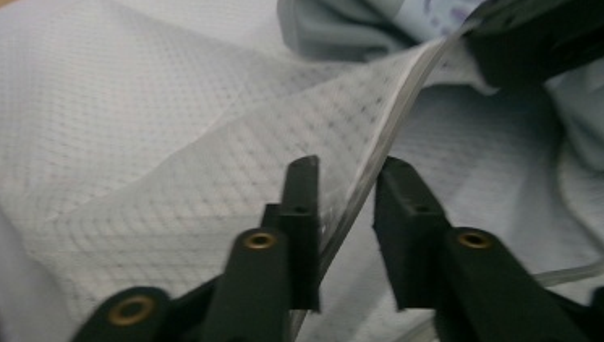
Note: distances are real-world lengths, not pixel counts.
The point at x=10, y=29 lies at a distance from the point at x=4, y=200 of about 165 mm.
Subtracting the depth of the point at x=203, y=89 from that of the point at x=10, y=29 gives 55 mm.
By my estimate, the point at x=598, y=159 is 138 mm from the camera.
The estimated depth of the point at x=582, y=111 from the camera is 128 mm.
The distance from the camera to the point at x=311, y=269 is 75 mm.
The camera is separated from the point at x=4, y=200 by 177 mm.
From the lens, the point at x=428, y=224 is about 70 mm away.
The estimated distance from the point at x=311, y=269 to the point at x=582, y=111 is 124 mm.
